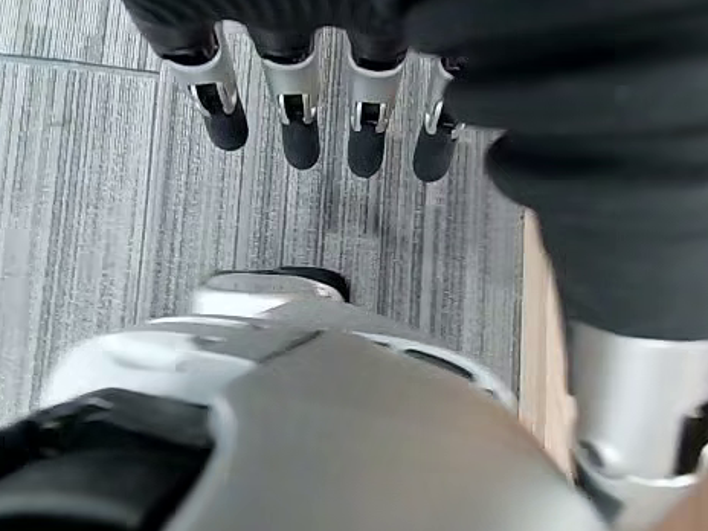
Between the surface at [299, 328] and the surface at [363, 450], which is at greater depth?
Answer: the surface at [299, 328]
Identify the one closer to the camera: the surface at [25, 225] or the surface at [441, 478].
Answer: the surface at [441, 478]
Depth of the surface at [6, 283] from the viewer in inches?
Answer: 23 in
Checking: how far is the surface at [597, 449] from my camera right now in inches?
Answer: 3 in
